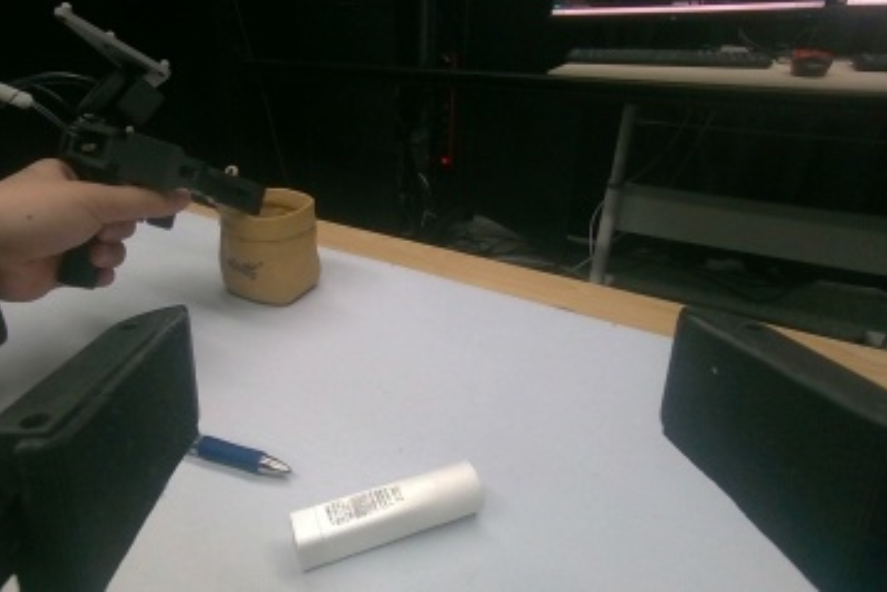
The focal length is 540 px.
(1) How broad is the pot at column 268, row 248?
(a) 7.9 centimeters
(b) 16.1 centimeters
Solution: (a)
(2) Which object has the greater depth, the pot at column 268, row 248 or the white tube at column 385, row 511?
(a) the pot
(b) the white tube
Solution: (a)
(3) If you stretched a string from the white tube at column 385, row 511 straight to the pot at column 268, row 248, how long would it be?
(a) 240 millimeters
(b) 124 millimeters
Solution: (a)
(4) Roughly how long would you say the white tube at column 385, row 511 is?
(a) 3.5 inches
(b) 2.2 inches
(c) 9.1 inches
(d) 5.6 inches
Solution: (a)
